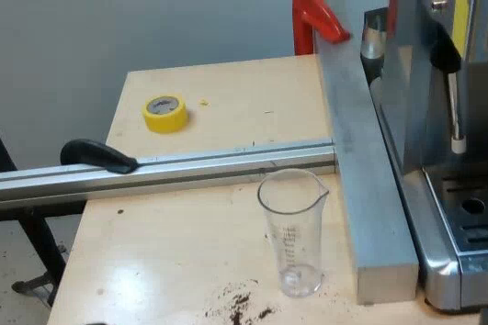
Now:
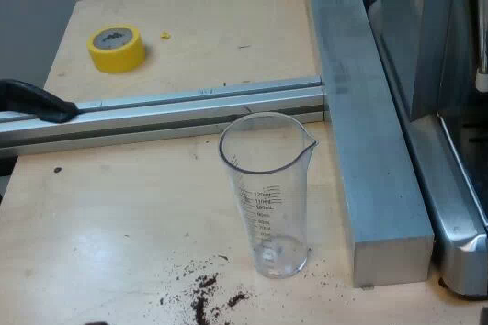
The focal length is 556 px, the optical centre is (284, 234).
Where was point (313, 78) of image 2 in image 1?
[326, 139]
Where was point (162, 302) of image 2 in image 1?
[206, 315]
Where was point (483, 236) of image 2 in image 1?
[455, 263]
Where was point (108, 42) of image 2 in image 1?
[158, 108]
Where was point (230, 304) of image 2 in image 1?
[260, 316]
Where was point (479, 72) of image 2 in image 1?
[453, 138]
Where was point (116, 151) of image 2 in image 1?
[166, 197]
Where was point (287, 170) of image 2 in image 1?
[307, 212]
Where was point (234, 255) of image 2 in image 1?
[263, 279]
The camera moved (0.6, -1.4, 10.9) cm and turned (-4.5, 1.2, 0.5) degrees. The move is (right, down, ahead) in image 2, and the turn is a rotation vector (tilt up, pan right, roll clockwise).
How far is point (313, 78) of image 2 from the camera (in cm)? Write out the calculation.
In image 1: (326, 139)
Lens distortion: small
Without the rotation = (326, 139) rotated by (4.5, -1.2, -0.5) degrees = (314, 93)
Shift in y = 93 - 78 = 15 px
Pixels from centre = 93 - 234 = -141 px
Depth = (focal length * move down - pixels from centre * move ahead) / shift = (556 * (-1.4) - (-141) * 10.9) / 15 = (-778.4 - (-1536.9)) / 15 = 758.5 / 15 = 50.6 cm
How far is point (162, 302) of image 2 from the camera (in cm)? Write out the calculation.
In image 1: (206, 315)
Lens distortion: small
Without the rotation = (206, 315) rotated by (4.5, -1.2, -0.5) degrees = (195, 272)
Shift in x = 195 - 162 = 33 px
Pixels from centre = 195 - 284 = -89 px
Depth = (focal length * move right - pixels from centre * move ahead) / shift = (556 * 0.6 - (-89) * 10.9) / 33 = (333.6 - (-970.1)) / 33 = 1303.7 / 33 = 39.5 cm
